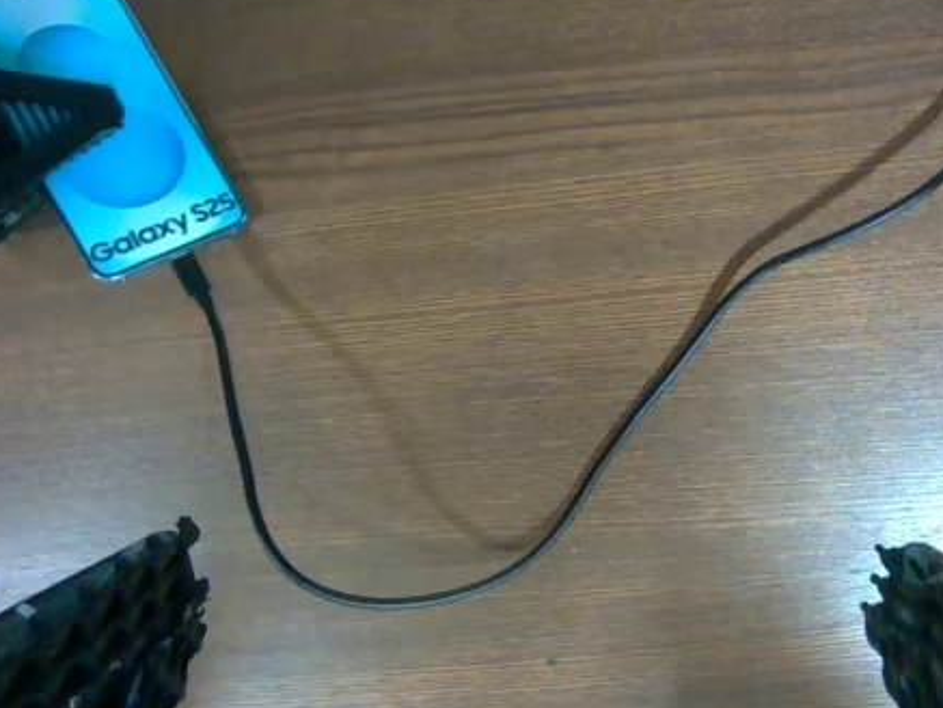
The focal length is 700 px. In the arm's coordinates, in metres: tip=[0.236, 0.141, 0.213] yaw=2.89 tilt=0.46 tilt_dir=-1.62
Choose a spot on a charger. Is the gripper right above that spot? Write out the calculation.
Charger: at (657, 389)
Where the gripper would land: (584, 407)
Error right in the picture ≈ 0.032 m
Error up in the picture ≈ 0.009 m
Picture right, in the arm's axes = (cos(yaw), sin(yaw)) = (cos(2.89), sin(2.89)) = (-0.969, 0.249)
Picture up, in the arm's axes = (-sin(yaw), cos(yaw)) = (-0.249, -0.969)
Move = error right * picture right + error up * picture up = 0.032 * (-0.969, 0.249) + 0.009 * (-0.249, -0.969) = (-0.033, -0.001) m
Goal = tip + move = (0.236, 0.141) + (-0.033, -0.001) = (0.203, 0.140) m
Length of the move = sqrt((-0.033)^2 + (-0.001)^2) = 0.033 m
Lined up (within 0.02 m)? 0.033 >= 0.02, so no
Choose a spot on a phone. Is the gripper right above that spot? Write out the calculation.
Phone: at (152, 180)
Where the gripper would land: (584, 407)
Error right in the picture ≈ -0.196 m
Error up in the picture ≈ 0.103 m
Picture right, in the arm's axes = (cos(yaw), sin(yaw)) = (cos(2.89), sin(2.89)) = (-0.969, 0.249)
Picture up, in the arm's axes = (-sin(yaw), cos(yaw)) = (-0.249, -0.969)
Move = error right * picture right + error up * picture up = -0.196 * (-0.969, 0.249) + 0.103 * (-0.249, -0.969) = (0.164, -0.149) m
Goal = tip + move = (0.236, 0.141) + (0.164, -0.149) = (0.400, -0.008) m
Length of the move = sqrt(0.164^2 + (-0.149)^2) = 0.222 m
Lined up (within 0.02 m)? 0.222 >= 0.02, so no
